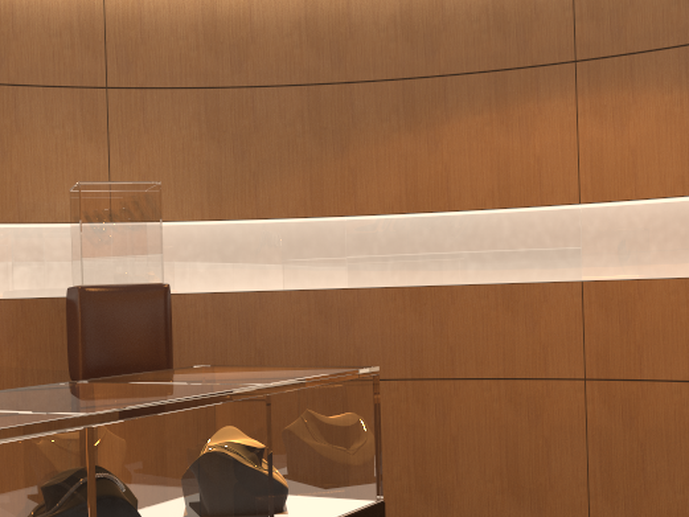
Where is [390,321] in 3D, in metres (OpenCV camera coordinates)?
(0.26, 0.35, 6.53)

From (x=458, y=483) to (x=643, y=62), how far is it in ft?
7.95

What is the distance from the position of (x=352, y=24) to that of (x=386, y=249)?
127cm

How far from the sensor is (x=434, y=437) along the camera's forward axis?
6469 millimetres

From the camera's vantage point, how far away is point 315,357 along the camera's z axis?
6568mm

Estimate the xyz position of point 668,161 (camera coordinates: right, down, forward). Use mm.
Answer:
(1617, -480, 5969)

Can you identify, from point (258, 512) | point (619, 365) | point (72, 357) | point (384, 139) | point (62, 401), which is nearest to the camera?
point (62, 401)

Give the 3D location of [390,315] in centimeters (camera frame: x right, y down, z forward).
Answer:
(26, 32, 653)

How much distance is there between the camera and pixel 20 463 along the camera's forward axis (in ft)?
6.46

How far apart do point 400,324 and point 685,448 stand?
1629 millimetres

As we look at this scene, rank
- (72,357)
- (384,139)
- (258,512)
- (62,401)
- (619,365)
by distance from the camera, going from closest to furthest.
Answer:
1. (62,401)
2. (258,512)
3. (72,357)
4. (619,365)
5. (384,139)

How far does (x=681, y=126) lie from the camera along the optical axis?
5930mm

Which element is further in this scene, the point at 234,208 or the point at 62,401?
the point at 234,208

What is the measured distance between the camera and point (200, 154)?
6.57m

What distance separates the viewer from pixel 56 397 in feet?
8.28

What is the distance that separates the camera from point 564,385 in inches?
246

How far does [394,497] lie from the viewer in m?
6.50

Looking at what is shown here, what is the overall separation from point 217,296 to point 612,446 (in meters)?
2.27

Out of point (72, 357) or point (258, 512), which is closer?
point (258, 512)

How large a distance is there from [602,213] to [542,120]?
1.94 feet

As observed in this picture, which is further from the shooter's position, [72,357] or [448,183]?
[448,183]

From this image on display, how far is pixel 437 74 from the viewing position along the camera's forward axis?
6505mm

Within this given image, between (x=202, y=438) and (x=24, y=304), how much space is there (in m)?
4.03
